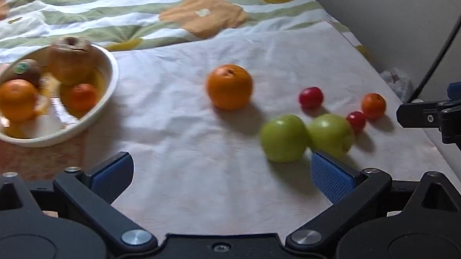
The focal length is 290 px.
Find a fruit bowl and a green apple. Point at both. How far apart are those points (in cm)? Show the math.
Fruit bowl: at (106, 66), depth ≈ 37.5 cm
Green apple: at (284, 137), depth ≈ 28.8 cm
Gap in the image plane ≈ 23.8 cm
Depth gap = 37.5 - 28.8 = 8.7 cm
Total distance = √(gap in the image plane² + depth gap²) = √(23.8² + 8.7²) = 25.3 cm
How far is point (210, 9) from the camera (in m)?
0.96
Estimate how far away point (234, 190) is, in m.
0.28
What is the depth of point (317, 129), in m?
0.30
